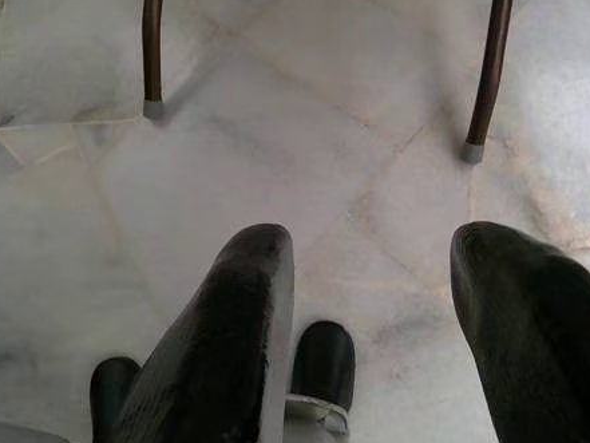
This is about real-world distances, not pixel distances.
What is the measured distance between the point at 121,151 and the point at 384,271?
38.8 cm

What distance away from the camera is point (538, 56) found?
2.255 ft

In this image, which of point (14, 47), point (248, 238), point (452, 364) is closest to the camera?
point (248, 238)

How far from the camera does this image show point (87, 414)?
0.707 metres

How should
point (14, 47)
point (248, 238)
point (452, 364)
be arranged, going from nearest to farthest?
point (248, 238) → point (452, 364) → point (14, 47)

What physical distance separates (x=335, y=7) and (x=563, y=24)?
301 millimetres

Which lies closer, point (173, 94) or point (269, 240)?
point (269, 240)

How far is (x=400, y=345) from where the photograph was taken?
0.668 meters

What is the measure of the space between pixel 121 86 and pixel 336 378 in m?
0.484

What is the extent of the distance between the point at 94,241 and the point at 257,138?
0.258 metres

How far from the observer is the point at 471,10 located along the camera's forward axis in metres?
0.703

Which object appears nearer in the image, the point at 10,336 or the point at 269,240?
the point at 269,240

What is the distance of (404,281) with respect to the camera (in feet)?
2.215

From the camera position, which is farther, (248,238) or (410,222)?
(410,222)

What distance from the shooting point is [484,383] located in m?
0.088

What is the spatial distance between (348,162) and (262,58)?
18.6 centimetres

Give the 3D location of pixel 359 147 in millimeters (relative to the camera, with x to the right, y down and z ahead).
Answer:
(83, -96, 700)

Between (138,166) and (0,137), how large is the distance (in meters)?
0.209

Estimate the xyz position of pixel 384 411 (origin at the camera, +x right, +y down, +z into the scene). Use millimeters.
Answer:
(109, 231, 663)

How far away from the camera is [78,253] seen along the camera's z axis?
0.729 m

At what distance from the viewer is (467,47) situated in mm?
697

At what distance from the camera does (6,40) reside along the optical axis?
2.562 ft

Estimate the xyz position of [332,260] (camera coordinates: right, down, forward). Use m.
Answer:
(0.047, 0.049, 0.688)
